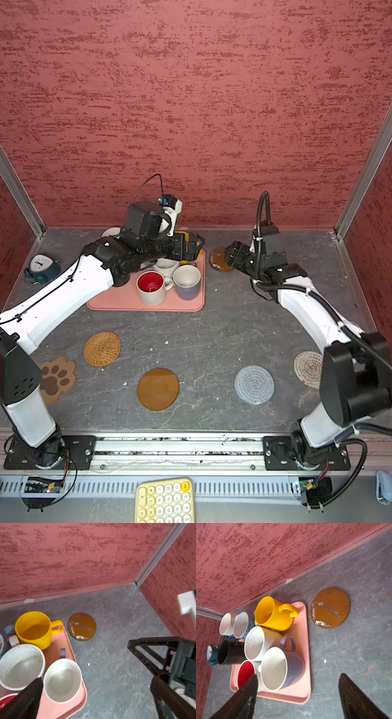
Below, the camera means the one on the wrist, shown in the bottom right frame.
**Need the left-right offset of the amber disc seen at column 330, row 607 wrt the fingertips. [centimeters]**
9cm right

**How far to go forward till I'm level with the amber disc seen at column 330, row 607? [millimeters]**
about 217mm

